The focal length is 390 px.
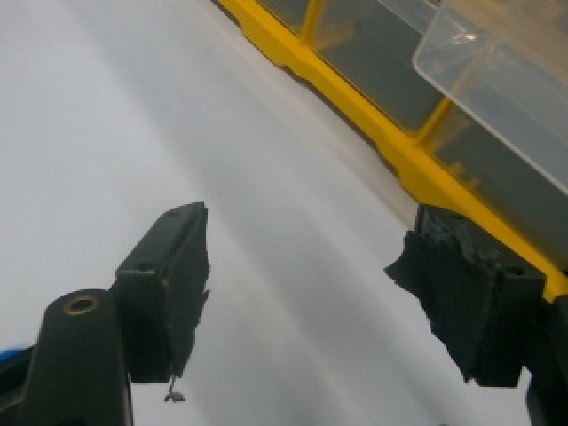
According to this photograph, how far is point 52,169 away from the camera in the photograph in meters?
0.226

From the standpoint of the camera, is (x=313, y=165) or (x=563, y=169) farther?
(x=313, y=165)

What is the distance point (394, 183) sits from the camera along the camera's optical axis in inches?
10.91

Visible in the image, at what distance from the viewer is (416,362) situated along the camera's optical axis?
209 millimetres

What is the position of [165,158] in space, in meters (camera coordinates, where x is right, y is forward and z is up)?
(-0.077, 0.248, 0.035)

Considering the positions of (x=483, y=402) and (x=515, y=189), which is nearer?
(x=483, y=402)

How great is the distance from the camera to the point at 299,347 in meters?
0.201

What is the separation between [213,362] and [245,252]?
6.3 cm

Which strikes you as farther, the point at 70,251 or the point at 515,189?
the point at 515,189

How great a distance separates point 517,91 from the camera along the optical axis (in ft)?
0.634

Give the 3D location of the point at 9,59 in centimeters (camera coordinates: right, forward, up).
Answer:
(-19.6, 26.7, 11.0)

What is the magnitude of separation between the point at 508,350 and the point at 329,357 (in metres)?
0.138

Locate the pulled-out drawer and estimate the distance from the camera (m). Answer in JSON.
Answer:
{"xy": [551, 107], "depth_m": 0.186}

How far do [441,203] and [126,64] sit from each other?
9.75 inches

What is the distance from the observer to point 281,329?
204mm

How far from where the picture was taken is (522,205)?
228 mm

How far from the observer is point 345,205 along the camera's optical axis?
0.257 meters

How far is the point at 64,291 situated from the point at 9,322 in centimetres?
2.6
